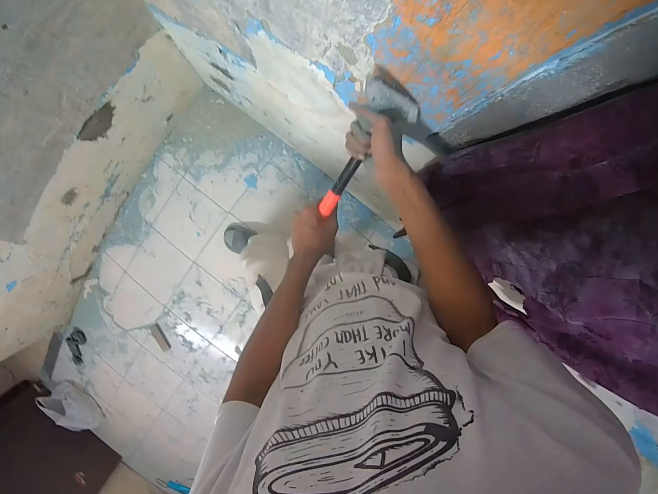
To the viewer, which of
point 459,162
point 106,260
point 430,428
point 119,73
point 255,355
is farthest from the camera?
point 106,260

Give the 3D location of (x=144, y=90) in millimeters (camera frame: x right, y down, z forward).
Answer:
(-699, -607, 967)

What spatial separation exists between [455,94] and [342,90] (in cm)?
25.7

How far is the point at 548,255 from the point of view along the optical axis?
512 millimetres

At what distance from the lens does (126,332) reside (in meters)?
1.45

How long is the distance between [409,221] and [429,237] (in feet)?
0.12

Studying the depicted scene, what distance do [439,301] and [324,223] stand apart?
24.2 cm

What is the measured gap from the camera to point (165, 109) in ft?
3.93

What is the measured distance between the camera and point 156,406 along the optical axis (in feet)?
4.90

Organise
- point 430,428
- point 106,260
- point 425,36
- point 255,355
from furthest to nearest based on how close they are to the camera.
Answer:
1. point 106,260
2. point 255,355
3. point 425,36
4. point 430,428

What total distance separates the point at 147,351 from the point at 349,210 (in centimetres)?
132.4

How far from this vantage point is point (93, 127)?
2.748 ft

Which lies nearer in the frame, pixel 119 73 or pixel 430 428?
pixel 430 428

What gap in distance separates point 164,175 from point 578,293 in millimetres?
1654

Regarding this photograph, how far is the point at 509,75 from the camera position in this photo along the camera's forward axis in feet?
0.78

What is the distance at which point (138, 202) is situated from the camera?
141.6cm

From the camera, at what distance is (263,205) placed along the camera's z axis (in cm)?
147.8

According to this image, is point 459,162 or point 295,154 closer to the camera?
point 459,162

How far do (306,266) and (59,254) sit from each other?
127.2 centimetres

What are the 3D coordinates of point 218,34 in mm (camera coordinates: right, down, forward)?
(-266, -527, 626)

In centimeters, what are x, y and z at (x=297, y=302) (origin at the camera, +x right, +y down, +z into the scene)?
(-5.0, 8.8, 50.0)

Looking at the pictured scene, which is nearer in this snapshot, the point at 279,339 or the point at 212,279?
the point at 279,339

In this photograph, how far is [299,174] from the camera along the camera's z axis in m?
1.47
